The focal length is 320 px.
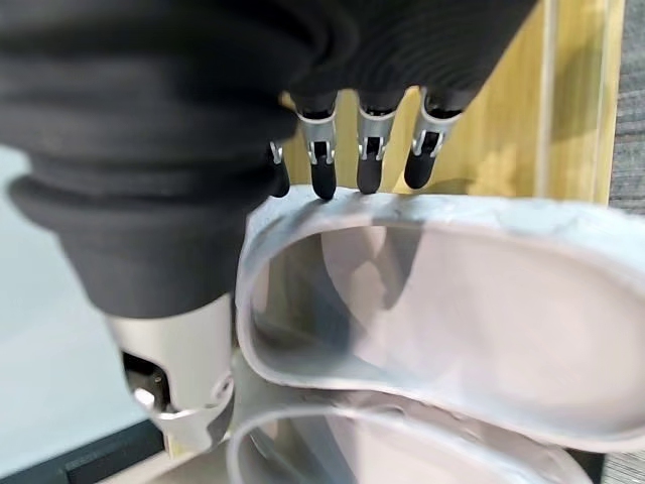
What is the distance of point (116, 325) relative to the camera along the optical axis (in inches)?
2.43

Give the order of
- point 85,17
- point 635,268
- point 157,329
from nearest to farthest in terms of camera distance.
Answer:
point 85,17
point 157,329
point 635,268

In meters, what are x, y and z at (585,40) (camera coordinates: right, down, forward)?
(0.117, -0.092, 0.130)

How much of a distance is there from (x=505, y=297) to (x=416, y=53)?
102 millimetres

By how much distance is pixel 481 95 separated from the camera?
15.7cm

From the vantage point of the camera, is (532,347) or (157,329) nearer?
(157,329)

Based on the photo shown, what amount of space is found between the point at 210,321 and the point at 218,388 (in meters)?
0.02

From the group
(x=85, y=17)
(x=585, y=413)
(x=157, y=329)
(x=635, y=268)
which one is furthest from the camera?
(x=585, y=413)

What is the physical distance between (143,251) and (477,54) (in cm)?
8.0

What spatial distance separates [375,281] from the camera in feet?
0.49

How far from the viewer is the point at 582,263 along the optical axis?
0.10 m

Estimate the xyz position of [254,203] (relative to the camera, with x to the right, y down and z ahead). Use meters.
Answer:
(-0.010, -0.010, 0.060)

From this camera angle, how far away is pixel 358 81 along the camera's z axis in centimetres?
6.9

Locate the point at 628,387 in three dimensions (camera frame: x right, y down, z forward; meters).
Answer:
(0.109, 0.044, 0.106)

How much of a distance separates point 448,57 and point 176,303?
0.248ft

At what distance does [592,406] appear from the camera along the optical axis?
10.9cm

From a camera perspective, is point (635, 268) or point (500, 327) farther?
point (500, 327)

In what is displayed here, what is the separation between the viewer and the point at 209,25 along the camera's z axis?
0.04 m

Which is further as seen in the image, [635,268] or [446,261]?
[446,261]

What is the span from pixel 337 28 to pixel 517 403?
0.14m

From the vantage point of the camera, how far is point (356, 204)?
0.14m

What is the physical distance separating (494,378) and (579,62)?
13.8 cm

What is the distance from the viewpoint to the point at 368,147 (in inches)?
5.54
